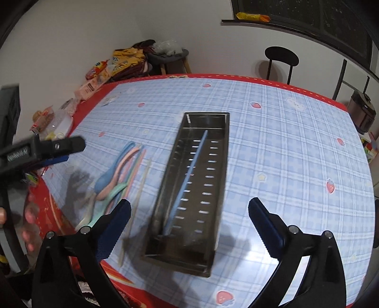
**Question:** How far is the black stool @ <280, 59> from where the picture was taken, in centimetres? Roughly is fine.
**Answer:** The black stool @ <280, 59> sits about 66 cm away.

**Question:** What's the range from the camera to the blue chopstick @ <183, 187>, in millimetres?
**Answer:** Roughly 252 mm from the viewpoint.

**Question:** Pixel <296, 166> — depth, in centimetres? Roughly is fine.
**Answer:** That's 23 cm.

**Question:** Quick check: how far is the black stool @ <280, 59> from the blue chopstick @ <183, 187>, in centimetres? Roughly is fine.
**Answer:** It comes to 103 cm.

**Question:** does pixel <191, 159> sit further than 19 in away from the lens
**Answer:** no

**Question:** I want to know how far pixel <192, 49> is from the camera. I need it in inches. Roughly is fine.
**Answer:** 39 in from the camera.

